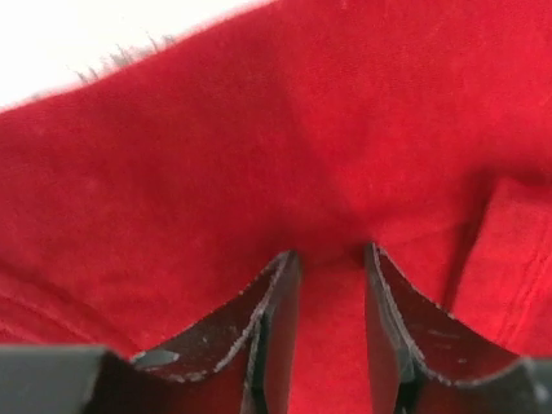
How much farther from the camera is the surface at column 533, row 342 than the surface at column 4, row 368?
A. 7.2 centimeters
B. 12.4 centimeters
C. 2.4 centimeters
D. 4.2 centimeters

B

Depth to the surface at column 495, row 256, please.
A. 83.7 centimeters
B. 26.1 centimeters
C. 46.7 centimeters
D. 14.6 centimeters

D

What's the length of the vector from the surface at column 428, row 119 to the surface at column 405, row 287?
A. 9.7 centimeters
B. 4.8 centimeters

B

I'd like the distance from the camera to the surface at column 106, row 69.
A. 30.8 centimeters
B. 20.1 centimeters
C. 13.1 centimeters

C

